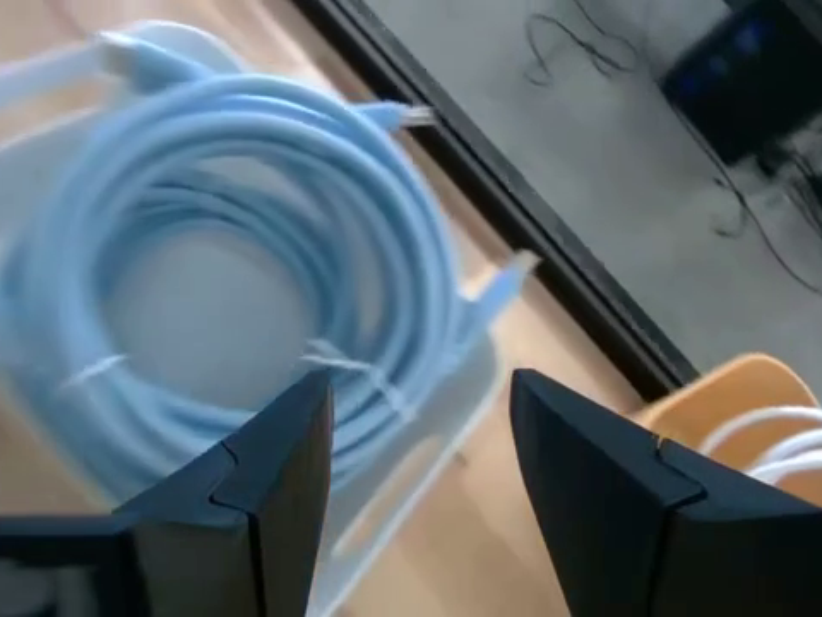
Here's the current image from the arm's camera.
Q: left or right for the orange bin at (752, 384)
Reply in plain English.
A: Right!
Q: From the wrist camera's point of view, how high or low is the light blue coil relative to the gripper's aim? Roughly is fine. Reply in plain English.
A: It's 27 millimeters up.
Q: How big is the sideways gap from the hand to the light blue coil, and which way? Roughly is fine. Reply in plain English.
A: 88 millimeters to the left.
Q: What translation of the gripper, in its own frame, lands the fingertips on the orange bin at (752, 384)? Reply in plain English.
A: Move the gripper 182 millimeters to the right, 84 millimeters down and 160 millimeters forward.
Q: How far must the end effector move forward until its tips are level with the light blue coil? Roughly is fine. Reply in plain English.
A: Close to 80 millimeters.
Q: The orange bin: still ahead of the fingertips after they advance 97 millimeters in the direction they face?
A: Yes
